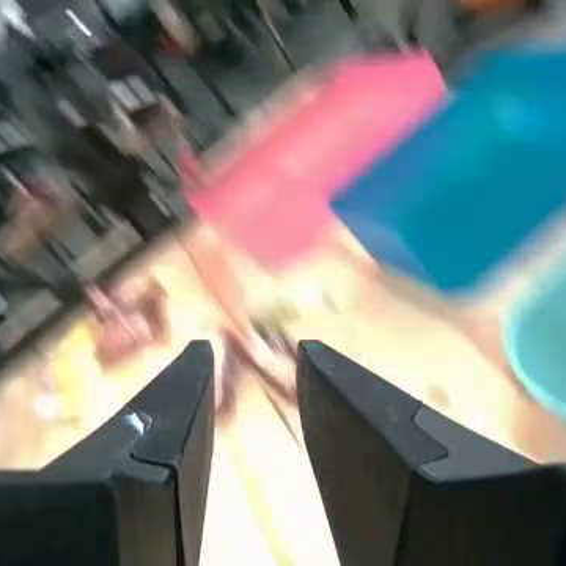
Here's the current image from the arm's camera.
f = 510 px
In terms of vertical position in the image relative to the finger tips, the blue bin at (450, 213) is further up.
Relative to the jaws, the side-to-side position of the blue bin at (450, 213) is 12.0 cm right.
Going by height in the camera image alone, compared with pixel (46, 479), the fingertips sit higher.
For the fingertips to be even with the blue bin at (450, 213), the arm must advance 18.9 cm.
